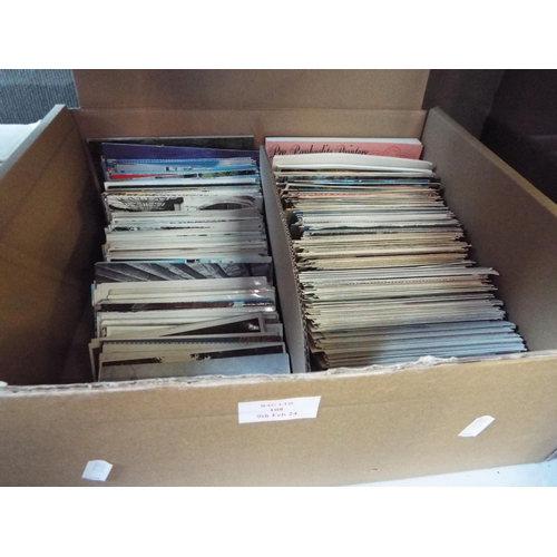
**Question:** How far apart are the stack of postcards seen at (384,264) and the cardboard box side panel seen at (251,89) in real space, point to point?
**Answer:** roughly 21.1 centimeters

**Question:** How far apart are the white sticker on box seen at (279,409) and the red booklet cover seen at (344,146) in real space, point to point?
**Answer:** roughly 31.7 centimeters

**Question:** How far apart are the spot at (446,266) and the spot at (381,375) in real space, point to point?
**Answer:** roughly 18.1 centimeters

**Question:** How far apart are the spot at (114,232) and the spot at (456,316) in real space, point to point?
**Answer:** roughly 30.4 centimeters

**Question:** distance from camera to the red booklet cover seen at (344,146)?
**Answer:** About 56.9 centimeters from the camera.

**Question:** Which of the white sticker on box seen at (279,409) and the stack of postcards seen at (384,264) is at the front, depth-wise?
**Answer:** The white sticker on box is closest.

